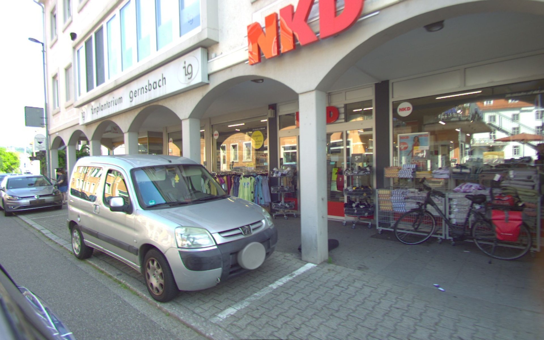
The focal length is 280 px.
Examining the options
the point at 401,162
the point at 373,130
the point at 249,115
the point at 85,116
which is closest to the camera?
the point at 401,162

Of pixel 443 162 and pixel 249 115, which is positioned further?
pixel 249 115

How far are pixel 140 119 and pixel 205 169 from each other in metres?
4.48

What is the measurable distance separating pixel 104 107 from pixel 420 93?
353 inches

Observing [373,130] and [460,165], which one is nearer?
[460,165]

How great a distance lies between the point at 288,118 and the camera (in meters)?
9.69

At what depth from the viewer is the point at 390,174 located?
19.5 feet

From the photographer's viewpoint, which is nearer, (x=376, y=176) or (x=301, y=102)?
(x=301, y=102)

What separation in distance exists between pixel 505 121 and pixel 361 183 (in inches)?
367

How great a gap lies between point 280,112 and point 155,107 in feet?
11.4

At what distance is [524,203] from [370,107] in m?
4.51

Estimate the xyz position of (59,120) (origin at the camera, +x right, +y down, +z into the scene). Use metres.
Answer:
(-10.05, -2.26, 13.61)

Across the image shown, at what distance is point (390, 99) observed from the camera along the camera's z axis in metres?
6.23

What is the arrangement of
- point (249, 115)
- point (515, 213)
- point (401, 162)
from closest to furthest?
point (515, 213) → point (401, 162) → point (249, 115)

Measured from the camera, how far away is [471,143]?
17.7 feet

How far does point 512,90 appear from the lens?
5.70m

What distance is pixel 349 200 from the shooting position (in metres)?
10.0

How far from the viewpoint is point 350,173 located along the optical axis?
1043cm

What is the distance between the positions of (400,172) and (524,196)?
2.11m

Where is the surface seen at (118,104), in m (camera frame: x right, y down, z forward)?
(-4.37, -1.82, 8.26)

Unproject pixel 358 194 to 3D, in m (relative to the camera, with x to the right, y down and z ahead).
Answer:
(1.98, 0.54, 6.18)

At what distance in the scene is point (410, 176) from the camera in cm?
566

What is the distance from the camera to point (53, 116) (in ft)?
46.8
